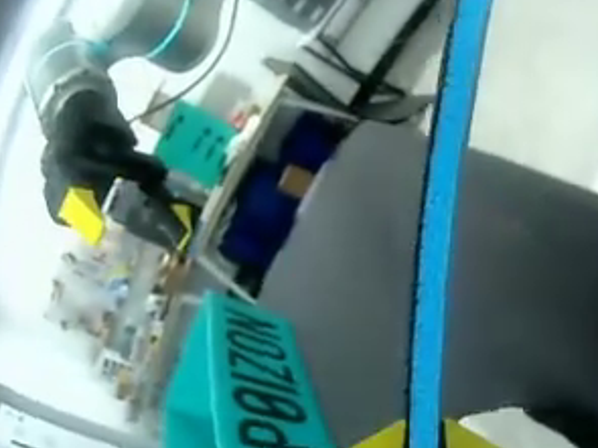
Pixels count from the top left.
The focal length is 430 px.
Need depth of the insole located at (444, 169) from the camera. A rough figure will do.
7 cm.

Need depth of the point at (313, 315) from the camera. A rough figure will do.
69 cm.

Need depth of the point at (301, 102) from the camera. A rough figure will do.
258 cm.

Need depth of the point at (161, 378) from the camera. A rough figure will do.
316 cm.

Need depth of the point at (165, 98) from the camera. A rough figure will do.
261 cm.

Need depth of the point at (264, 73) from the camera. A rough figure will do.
295 cm.

